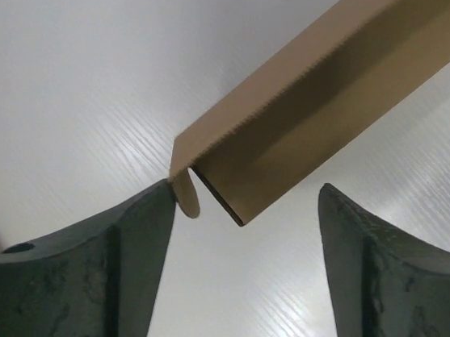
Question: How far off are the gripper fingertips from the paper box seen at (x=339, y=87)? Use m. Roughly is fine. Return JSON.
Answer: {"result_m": 0.06}

